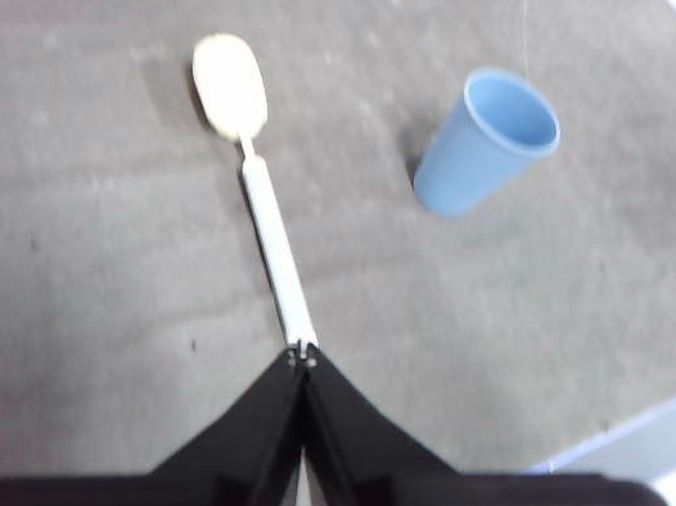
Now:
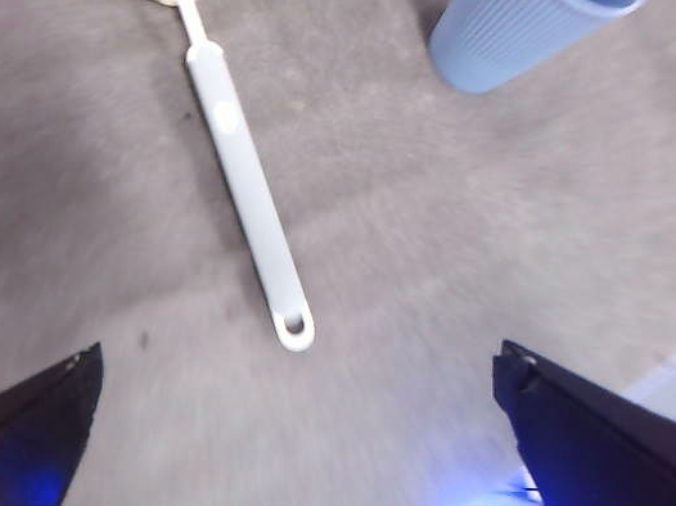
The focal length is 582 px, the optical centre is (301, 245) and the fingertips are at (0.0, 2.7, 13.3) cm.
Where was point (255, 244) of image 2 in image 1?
[278, 291]
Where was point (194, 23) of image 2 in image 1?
[249, 147]
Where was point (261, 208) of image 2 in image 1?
[285, 267]
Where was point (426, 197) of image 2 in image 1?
[407, 280]
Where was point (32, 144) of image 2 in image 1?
[133, 212]
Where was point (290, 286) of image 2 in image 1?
[302, 321]
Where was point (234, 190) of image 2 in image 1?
[267, 255]
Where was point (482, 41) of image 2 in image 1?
[448, 175]
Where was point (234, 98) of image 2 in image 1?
[272, 195]
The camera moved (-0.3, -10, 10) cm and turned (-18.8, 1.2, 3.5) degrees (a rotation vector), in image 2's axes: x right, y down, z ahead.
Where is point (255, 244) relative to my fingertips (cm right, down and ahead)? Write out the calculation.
Same point in image 1: (278, 291)
Lens distortion: small
With the camera's turn undone = (278, 291) rotated by (18.8, -1.2, -3.5) degrees = (262, 99)
Disparity in y = 99 - 244 = -145 px
Pixels from centre = 99 - 245 = -146 px
Depth = (focal length × move down - pixels from centre × move ahead) / disparity = (582 × (-10) - (-146) × 10) / (-145) = (-5820 - (-1460)) / (-145) = -4360 / (-145) = 30.1 cm
Right of the camera = (x - centre x) × depth / focal length = (255 - 301) × 30.1 / 582 = -2.4 cm
Down from the camera = (y - centre y) × depth / focal length = (244 - 245) × 30.1 / 582 = -0.1 cm
From the fingertips = (right, down, depth) - fingertips = (-2.4, -0.1, 30.1) - (0.0, 2.7, 13.3) = (-2.4, -2.8, 16.8) cm
If I closed now, would that point be between the fingertips? no
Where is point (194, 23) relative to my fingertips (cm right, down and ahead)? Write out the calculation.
Same point in image 1: (249, 147)
Lens distortion: small
With the camera's turn undone = (249, 147) rotated by (18.8, -1.2, -3.5) degrees = (217, -65)
Disparity in y = -65 - 23 = -88 px
Pixels from centre = -65 - 245 = -310 px
Depth = (focal length × move down - pixels from centre × move ahead) / disparity = (582 × (-10) - (-310) × 10) / (-88) = (-5820 - (-3100)) / (-88) = -2720 / (-88) = 30.9 cm
Right of the camera = (x - centre x) × depth / focal length = (194 - 301) × 30.9 / 582 = -5.7 cm
Down from the camera = (y - centre y) × depth / focal length = (23 - 245) × 30.9 / 582 = -11.8 cm
From the fingertips = (right, down, depth) - fingertips = (-5.7, -11.8, 30.9) - (0.0, 2.7, 13.3) = (-5.7, -14.5, 17.6) cm
If I closed now, would that point be between the fingertips? no
